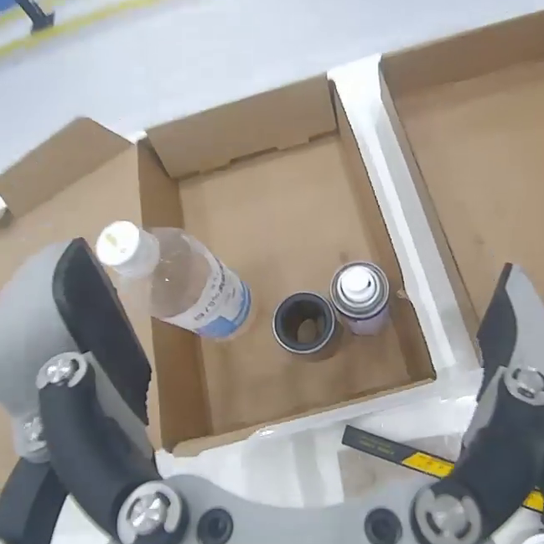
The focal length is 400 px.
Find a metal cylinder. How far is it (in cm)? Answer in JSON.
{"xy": [357, 290], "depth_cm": 28.1}
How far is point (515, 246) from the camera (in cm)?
38.0
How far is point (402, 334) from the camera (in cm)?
36.4
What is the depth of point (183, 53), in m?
1.801
